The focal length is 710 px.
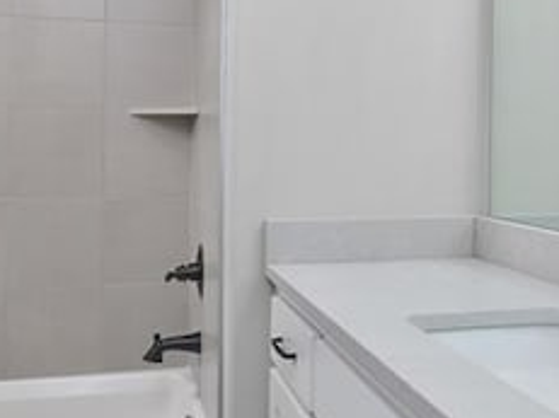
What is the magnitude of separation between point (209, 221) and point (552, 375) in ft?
3.36

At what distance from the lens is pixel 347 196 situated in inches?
65.9

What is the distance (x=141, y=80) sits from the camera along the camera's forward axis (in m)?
2.54

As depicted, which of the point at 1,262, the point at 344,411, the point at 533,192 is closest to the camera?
the point at 344,411

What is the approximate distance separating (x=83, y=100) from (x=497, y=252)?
154 centimetres

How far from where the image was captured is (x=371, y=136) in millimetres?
1675

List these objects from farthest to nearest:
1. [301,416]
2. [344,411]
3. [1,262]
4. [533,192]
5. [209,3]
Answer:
1. [1,262]
2. [209,3]
3. [533,192]
4. [301,416]
5. [344,411]

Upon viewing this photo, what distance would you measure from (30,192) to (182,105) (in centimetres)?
59

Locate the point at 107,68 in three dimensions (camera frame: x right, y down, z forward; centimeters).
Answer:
(-59, -50, 251)

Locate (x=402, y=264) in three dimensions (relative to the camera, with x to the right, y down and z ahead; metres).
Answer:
(0.29, 0.12, 1.64)

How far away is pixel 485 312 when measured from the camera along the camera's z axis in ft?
3.93

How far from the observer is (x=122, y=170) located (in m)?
2.55

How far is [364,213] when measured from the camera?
1.69 meters

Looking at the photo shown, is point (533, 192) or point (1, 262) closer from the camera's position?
point (533, 192)

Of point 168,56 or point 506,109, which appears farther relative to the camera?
point 168,56

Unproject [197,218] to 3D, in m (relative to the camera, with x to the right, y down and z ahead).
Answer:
(-0.26, 0.02, 2.36)

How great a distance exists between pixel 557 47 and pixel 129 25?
1544 millimetres

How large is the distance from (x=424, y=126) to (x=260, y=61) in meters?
0.43

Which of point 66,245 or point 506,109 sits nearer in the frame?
point 506,109

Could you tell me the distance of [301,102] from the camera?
5.35 ft

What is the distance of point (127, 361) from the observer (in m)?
2.62

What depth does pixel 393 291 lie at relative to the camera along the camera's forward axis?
135cm

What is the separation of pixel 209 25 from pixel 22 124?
857mm
